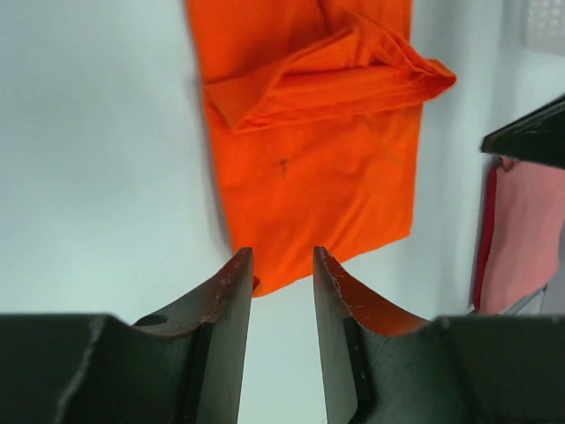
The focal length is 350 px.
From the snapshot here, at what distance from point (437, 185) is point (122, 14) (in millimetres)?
355

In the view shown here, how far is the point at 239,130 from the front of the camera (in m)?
0.229

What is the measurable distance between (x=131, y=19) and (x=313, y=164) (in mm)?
153

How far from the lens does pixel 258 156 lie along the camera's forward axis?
248mm

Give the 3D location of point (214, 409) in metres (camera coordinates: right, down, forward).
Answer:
(-0.016, 0.045, 0.078)

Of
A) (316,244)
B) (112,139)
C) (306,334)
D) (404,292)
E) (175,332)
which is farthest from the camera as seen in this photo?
(404,292)

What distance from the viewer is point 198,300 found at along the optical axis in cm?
8.9

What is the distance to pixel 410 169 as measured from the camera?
1.112 ft

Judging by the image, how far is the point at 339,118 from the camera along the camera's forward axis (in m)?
0.276

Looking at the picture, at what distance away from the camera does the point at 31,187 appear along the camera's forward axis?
0.185m

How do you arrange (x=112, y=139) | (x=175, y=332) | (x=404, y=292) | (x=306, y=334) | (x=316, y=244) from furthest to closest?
(x=404, y=292) > (x=306, y=334) > (x=316, y=244) > (x=112, y=139) > (x=175, y=332)

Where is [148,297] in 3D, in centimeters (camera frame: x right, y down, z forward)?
(-9.7, 5.8, 24.3)

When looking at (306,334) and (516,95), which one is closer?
(306,334)

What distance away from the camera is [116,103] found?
7.77 inches

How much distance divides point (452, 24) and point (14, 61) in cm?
36.8

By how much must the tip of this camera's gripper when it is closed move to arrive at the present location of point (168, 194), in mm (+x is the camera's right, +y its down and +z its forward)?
(-77, -31, 81)

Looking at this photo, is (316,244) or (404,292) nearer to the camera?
(316,244)

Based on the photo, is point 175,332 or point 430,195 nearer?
point 175,332

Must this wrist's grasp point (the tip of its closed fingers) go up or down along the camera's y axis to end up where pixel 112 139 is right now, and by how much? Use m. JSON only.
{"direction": "up", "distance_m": 0.062}

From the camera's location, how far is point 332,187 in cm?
28.9

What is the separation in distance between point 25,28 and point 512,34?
19.09 inches

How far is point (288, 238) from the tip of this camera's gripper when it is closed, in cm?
12.3

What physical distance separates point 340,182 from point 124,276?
0.180 metres

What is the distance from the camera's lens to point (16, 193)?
182mm

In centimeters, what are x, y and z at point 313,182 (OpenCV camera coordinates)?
(2.3, -2.6, 27.8)

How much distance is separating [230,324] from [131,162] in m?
0.154

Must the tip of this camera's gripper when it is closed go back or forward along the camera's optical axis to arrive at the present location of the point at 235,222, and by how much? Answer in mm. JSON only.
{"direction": "forward", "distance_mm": 99}
